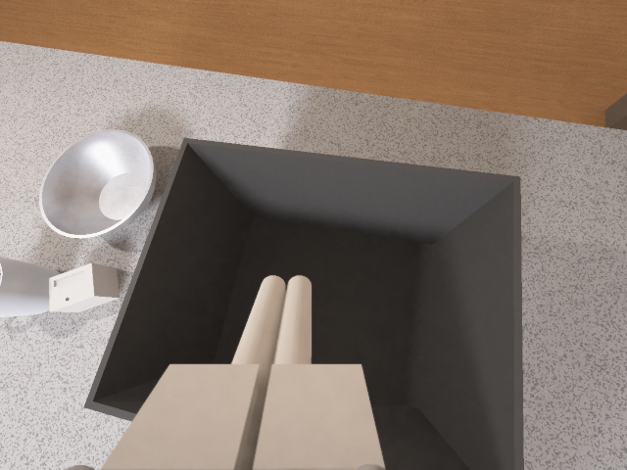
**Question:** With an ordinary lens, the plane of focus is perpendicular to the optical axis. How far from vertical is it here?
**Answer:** 73 degrees.

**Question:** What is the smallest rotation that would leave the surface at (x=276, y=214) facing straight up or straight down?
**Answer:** 90 degrees.

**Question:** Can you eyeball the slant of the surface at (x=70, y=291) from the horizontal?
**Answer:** 0 degrees.

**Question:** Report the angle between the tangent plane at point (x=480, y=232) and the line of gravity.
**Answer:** 0 degrees.

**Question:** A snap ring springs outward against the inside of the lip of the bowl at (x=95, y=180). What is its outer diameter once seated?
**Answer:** 7.4 inches.

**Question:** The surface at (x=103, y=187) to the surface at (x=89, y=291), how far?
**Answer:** 8.3 inches.

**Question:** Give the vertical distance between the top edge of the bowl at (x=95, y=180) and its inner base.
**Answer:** 2.3 inches.

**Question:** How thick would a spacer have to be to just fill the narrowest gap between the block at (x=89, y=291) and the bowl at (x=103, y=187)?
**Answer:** 1.5 inches.

